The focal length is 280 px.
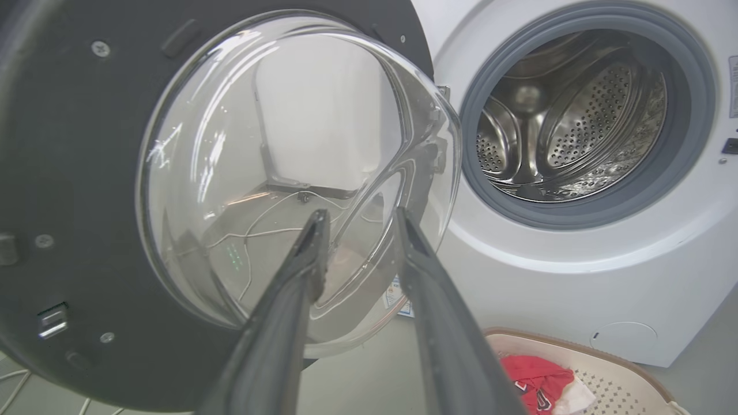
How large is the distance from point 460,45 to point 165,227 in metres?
0.436

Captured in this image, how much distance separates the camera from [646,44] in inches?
14.29

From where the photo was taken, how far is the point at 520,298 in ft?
1.852

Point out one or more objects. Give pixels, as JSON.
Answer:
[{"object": "bowl", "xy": [277, 173]}]

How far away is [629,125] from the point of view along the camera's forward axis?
681mm

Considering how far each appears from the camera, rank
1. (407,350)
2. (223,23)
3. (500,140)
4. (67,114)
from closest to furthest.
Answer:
(67,114), (223,23), (407,350), (500,140)

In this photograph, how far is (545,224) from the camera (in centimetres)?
49.8

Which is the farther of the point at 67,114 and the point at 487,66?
the point at 487,66

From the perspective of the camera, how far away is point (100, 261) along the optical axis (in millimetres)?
165

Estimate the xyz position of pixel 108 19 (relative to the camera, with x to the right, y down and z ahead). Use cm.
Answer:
(-13.7, -9.6, 14.1)

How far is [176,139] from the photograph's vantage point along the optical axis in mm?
172

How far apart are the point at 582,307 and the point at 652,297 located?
0.113 meters

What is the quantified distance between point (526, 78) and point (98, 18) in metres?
0.838

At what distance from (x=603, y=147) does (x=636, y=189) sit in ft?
1.198

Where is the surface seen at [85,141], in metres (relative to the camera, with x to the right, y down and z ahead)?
(-0.150, -0.031, 0.144)

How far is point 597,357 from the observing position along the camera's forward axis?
1.507ft

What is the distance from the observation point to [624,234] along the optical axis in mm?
465

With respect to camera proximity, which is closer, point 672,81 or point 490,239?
point 672,81
